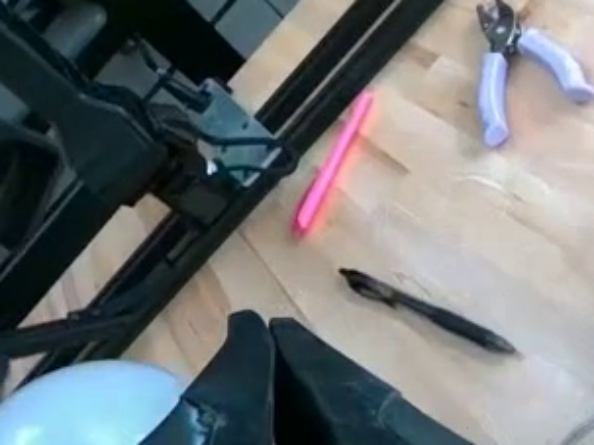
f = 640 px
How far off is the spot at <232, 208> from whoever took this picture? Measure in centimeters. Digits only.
52.5
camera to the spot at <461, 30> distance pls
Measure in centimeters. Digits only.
48.1
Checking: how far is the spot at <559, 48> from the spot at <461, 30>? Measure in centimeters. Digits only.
8.7
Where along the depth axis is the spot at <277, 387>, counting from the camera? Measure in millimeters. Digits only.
88
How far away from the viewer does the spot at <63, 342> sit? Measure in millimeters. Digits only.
521
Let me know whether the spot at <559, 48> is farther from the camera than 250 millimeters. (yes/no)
Yes
